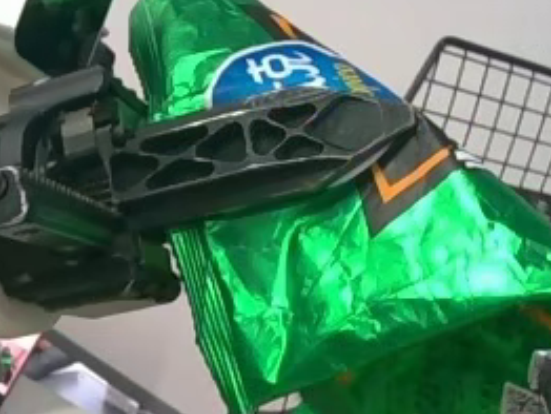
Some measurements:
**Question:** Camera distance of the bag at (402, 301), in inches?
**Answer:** 6.3 inches

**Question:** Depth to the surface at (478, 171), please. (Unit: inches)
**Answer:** 6.8 inches

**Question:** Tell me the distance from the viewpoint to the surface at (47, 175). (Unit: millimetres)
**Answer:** 194 millimetres

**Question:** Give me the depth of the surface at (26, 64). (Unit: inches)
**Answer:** 8.3 inches

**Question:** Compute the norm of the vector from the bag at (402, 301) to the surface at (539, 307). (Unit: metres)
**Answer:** 0.024 metres

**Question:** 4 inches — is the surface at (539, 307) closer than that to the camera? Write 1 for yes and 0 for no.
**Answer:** 0

